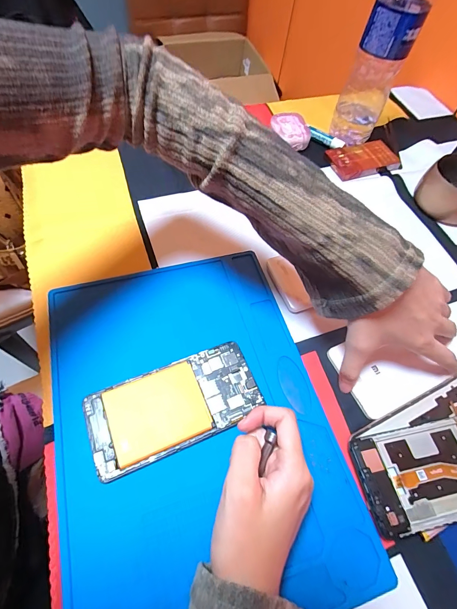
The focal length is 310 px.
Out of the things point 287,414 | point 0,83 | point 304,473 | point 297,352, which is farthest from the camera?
point 297,352

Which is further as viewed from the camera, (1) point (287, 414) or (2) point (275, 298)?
(2) point (275, 298)

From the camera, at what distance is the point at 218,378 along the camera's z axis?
0.29 m

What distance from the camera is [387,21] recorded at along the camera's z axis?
1.209 feet

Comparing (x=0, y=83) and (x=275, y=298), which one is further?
(x=275, y=298)

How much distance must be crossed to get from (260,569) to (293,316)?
0.698 ft

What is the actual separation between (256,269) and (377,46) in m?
0.32

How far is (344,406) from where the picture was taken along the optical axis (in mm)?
301

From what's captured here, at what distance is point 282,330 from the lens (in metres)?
0.33

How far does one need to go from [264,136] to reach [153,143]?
8.2cm

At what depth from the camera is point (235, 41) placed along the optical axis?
103.8 centimetres

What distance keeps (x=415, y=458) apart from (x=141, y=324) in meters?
0.28

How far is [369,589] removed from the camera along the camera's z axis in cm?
22.9

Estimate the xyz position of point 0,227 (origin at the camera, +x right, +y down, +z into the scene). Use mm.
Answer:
(-393, -133, 539)

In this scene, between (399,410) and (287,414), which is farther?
(399,410)

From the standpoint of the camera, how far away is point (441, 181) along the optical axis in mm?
416

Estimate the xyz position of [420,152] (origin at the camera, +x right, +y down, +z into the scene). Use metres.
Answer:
(0.307, -0.242, 0.507)

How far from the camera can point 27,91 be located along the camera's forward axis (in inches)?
6.71

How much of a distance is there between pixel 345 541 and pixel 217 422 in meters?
0.13

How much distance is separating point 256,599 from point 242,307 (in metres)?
0.23

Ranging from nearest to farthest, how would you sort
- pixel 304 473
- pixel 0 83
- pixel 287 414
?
1. pixel 0 83
2. pixel 304 473
3. pixel 287 414

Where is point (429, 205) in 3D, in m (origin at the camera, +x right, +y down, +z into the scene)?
(0.274, -0.135, 0.432)

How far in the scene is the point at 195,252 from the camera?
0.37 meters
